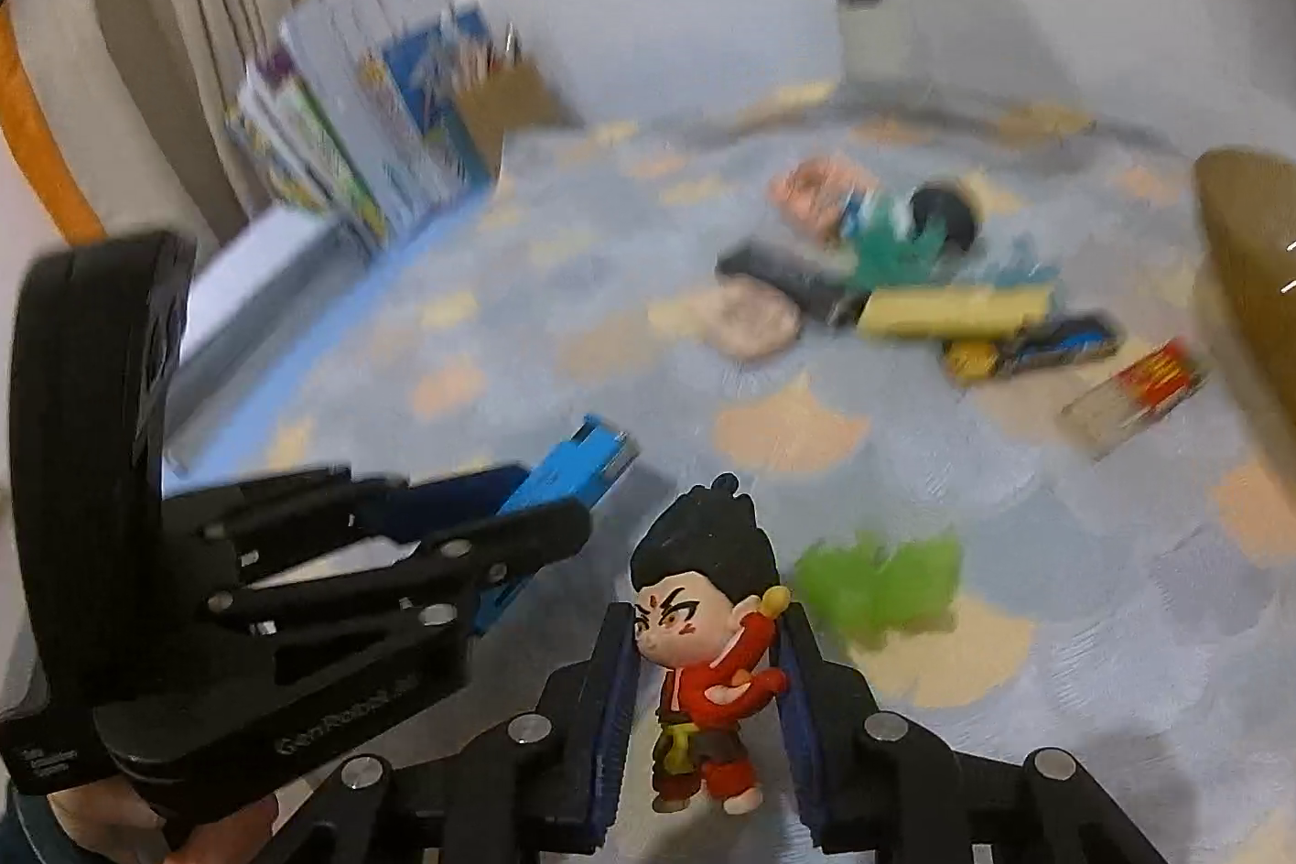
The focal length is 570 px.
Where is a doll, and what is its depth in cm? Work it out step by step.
Position in the image: (704, 572)
Edge pixels: (640, 651), (771, 641)
Size in pixels = √((771 − 640)² + (651 − 641)²) = 131 px
True size ≈ 2.5 cm
Distance = focal length × true size ÷ size in pixels = 570 × 2.5 ÷ 131 = 10.9 cm
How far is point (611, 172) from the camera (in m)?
0.432
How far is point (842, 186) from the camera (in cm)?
26.5
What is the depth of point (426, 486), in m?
0.158
